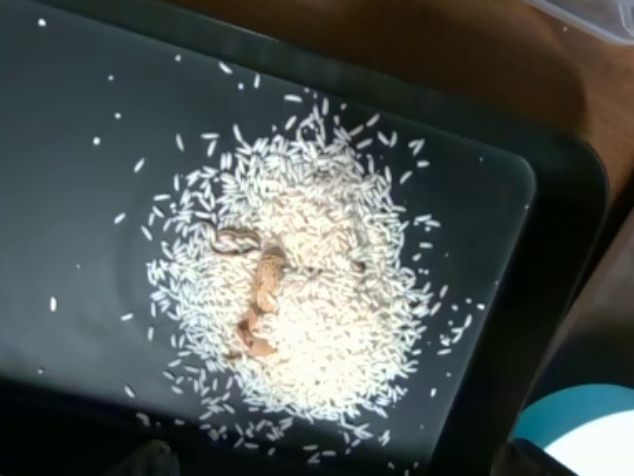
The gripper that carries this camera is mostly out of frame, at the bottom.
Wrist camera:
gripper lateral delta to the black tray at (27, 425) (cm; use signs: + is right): -13.5
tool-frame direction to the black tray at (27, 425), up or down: down
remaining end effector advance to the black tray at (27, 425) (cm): 11.4
